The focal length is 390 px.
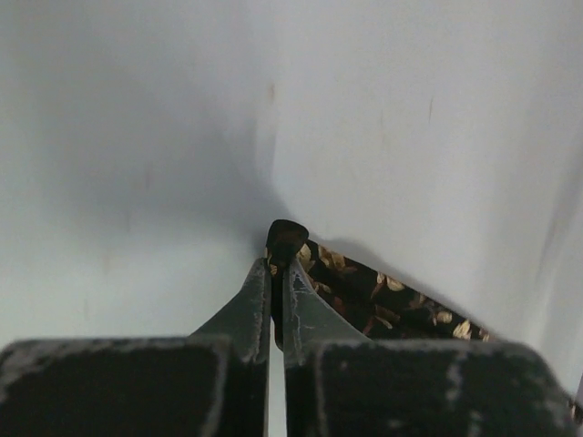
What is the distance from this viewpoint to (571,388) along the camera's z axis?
0.541 metres

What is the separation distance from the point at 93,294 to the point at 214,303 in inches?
1.80

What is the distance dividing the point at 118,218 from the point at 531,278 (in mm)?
363

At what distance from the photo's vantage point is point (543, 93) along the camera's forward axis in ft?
0.954

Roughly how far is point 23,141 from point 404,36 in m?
0.166

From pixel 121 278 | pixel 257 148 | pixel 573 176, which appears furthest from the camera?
pixel 573 176

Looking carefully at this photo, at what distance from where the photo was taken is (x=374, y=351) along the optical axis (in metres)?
0.034

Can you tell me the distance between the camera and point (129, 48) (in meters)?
0.116

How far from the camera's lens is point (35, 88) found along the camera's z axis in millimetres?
104

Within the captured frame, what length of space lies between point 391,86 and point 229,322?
0.149 m

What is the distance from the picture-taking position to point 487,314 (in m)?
0.317

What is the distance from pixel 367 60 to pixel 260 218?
3.41 inches

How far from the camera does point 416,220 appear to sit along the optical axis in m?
0.227

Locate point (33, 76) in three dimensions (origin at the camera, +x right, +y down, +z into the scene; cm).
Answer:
(-6.9, -3.8, 10.3)

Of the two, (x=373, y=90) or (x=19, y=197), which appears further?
(x=373, y=90)

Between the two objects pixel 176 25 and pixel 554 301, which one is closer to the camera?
pixel 176 25

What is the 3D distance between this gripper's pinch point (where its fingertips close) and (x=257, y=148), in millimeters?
46

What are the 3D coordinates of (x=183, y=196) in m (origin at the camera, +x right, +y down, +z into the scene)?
(-0.038, -0.008, 0.137)

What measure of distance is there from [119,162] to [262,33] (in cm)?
6.9

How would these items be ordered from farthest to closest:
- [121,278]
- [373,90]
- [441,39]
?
[441,39] > [373,90] > [121,278]

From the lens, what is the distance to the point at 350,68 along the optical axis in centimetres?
17.1

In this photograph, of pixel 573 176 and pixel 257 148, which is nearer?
pixel 257 148

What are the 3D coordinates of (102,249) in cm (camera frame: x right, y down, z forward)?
(-6.1, 1.0, 12.4)

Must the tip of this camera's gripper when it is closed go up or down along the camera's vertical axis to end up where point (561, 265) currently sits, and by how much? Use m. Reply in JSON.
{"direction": "down", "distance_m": 0.030}

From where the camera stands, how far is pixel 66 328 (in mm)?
123

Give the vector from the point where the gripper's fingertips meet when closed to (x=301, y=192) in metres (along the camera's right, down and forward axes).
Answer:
(0.009, -0.029, 0.020)

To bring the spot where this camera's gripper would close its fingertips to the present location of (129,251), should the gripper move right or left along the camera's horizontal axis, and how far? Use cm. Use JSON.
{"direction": "left", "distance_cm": 4.9}
